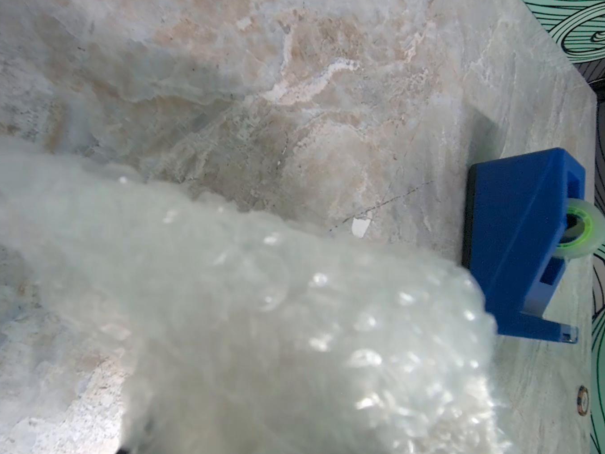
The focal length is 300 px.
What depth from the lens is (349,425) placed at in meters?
0.082

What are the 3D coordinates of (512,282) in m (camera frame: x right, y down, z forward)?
(0.176, 0.046, 0.297)

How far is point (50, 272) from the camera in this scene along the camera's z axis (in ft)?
0.352

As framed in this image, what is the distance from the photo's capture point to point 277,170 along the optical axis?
0.616ft

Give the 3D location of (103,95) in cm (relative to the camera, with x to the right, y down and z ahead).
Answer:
(-9.3, -5.8, 12.8)

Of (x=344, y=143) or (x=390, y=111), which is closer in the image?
(x=344, y=143)

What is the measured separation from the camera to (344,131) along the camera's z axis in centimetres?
22.7

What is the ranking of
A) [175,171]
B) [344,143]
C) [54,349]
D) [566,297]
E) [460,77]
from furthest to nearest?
[566,297]
[460,77]
[344,143]
[175,171]
[54,349]

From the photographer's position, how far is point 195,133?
0.155 m

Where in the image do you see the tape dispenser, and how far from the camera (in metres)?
(519,245), 0.299 metres

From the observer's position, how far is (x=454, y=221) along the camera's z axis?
1.035 feet

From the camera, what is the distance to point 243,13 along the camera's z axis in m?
0.179

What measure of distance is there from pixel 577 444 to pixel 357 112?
23.94 inches

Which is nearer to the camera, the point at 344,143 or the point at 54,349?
the point at 54,349

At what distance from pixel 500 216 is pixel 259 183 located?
24.2 cm

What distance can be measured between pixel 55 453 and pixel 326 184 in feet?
0.642

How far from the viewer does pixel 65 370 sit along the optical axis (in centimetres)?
10.8

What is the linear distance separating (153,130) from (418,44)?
24.8cm
